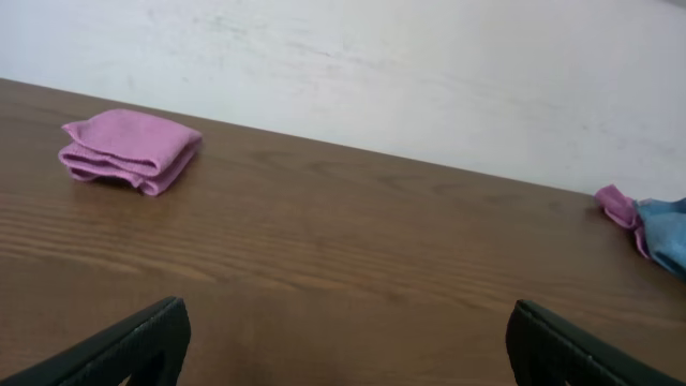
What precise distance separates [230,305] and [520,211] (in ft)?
1.638

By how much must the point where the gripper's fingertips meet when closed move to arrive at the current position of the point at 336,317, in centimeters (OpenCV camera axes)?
(-0.8, 7.6, 21.4)

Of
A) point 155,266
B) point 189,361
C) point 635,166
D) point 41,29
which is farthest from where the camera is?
point 635,166

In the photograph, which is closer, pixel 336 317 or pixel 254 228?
pixel 336 317

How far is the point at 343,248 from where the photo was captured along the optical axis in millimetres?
392

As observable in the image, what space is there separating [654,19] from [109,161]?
84.7cm

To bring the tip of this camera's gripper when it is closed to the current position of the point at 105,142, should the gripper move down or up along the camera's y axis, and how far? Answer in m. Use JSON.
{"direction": "up", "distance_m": 0.089}

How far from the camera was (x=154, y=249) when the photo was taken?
0.323m

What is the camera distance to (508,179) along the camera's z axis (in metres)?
0.708

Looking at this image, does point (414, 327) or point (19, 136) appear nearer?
point (414, 327)

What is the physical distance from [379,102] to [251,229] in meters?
0.361

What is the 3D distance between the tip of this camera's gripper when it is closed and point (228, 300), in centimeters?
23.0

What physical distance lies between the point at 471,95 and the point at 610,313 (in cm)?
40.1

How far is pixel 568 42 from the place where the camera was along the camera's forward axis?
59.9 cm

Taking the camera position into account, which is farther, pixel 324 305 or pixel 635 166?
pixel 635 166

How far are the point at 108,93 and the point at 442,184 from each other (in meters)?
0.586

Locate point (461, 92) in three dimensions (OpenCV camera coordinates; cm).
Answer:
(20.9, -18.3, 63.0)

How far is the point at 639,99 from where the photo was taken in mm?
660

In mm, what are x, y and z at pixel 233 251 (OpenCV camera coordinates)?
(-112, 57, 345)

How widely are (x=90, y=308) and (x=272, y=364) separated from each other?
0.470 feet

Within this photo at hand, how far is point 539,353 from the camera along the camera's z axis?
80mm

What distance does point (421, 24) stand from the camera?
57.0cm

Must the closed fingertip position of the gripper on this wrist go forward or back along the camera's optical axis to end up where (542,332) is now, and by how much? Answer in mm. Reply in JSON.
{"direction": "back", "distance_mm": 17}

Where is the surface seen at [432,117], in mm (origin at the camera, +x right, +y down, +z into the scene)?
(161, -142, 648)

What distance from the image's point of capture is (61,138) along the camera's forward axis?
0.434 meters

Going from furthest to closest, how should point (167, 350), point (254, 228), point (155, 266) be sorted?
1. point (254, 228)
2. point (155, 266)
3. point (167, 350)

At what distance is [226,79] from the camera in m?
0.588
